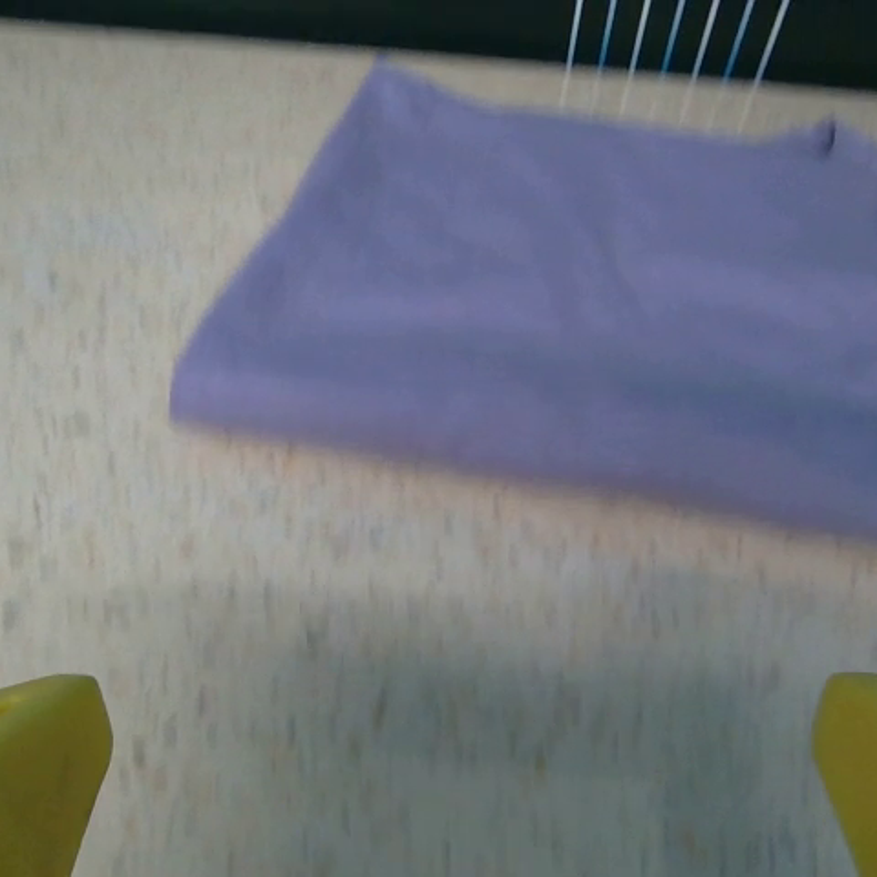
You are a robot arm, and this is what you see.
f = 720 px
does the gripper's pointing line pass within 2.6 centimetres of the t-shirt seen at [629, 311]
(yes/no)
no

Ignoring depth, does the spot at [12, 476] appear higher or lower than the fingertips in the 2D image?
higher

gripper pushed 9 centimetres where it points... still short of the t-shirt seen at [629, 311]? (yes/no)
yes

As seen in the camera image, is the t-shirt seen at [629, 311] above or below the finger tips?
above

